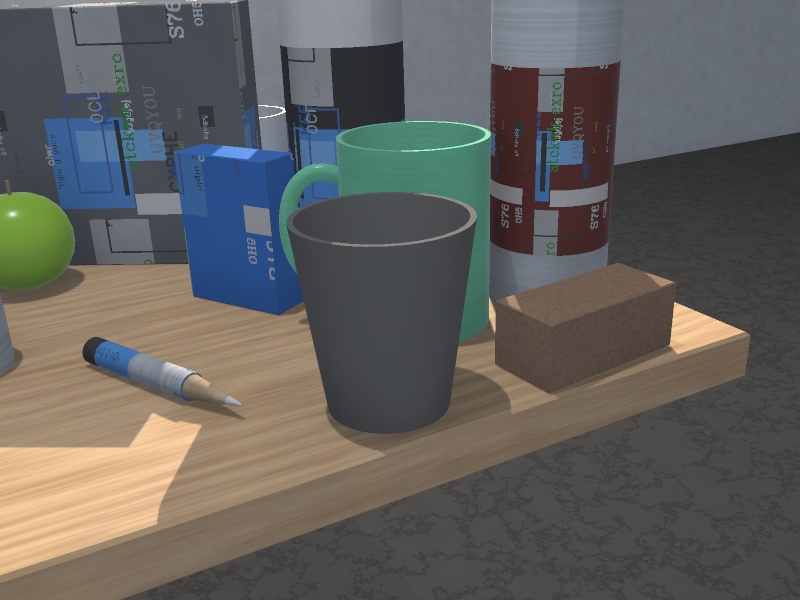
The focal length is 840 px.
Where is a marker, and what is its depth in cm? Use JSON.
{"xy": [153, 372], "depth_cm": 43.7}
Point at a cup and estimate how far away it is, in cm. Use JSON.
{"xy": [384, 302], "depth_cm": 36.1}
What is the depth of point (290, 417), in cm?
41.4
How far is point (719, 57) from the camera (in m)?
4.616
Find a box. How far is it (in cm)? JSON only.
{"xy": [237, 226], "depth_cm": 52.6}
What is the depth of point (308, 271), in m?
0.371
